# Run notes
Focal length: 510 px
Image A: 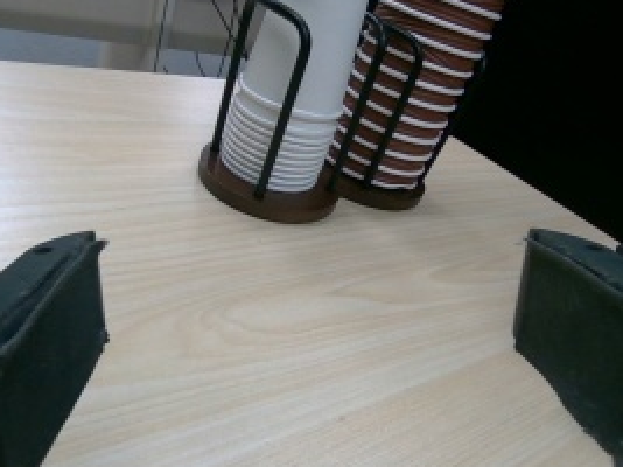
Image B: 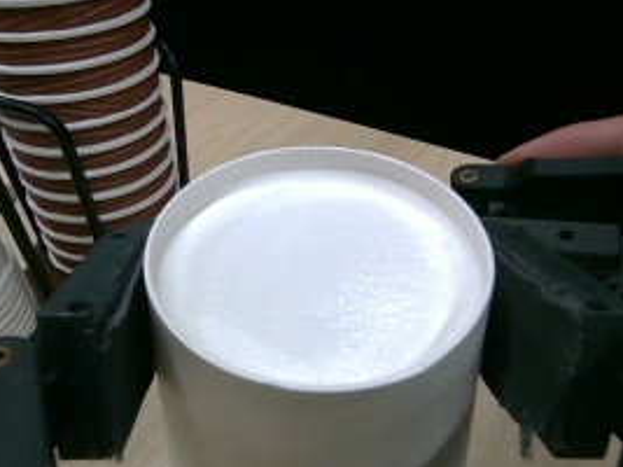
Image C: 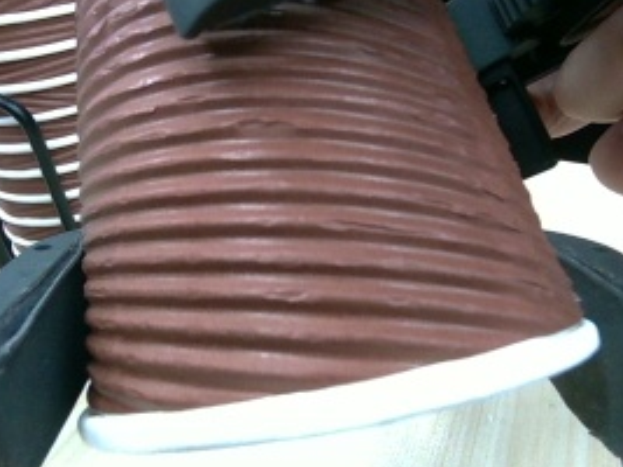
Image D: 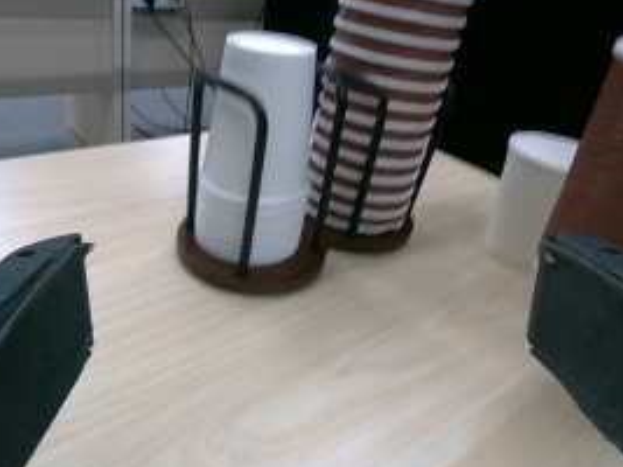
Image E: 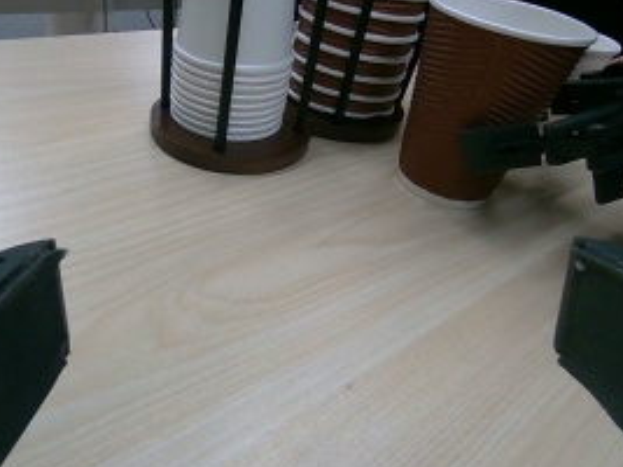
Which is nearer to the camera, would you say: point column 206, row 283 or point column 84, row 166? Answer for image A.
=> point column 206, row 283
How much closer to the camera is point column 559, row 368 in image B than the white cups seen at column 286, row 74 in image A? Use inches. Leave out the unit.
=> 9
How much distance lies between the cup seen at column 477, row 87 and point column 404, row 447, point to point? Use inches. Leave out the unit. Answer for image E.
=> 7
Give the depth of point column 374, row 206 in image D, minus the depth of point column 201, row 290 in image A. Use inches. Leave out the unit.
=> 5
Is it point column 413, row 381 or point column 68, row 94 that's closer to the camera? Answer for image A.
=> point column 413, row 381
